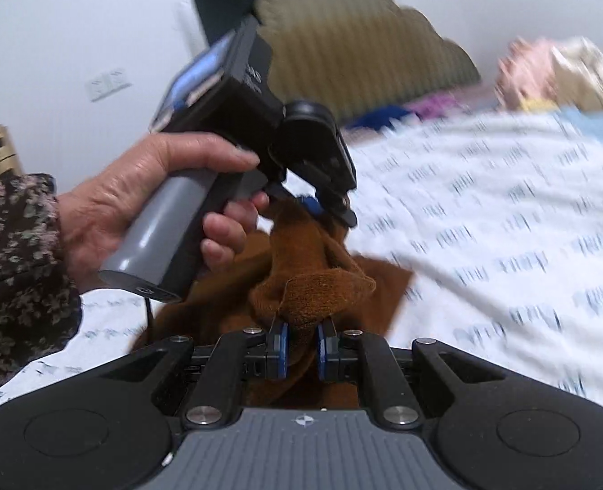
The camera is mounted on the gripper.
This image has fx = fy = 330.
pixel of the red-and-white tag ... not in this picture
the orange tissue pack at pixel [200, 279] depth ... no orange tissue pack in view
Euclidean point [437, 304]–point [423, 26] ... 202.4 centimeters
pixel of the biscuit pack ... not in frame
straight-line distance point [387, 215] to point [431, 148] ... 23.5 centimeters
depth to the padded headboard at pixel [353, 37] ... 142.5 centimeters
